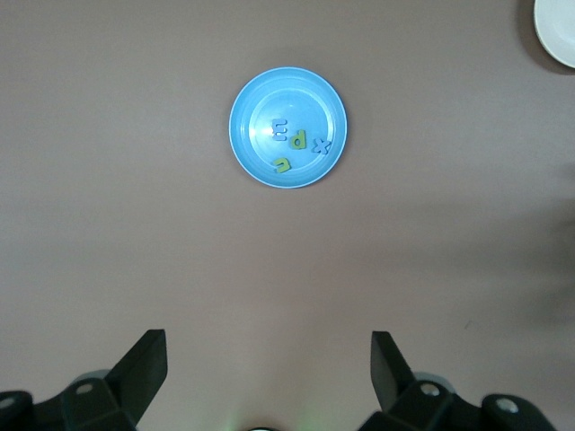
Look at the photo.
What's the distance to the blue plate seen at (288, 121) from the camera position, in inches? 23.6 inches
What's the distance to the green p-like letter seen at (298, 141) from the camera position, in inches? 23.7 inches
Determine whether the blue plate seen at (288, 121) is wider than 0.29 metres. no
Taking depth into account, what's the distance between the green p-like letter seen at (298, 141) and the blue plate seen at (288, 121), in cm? 3.8 centimetres
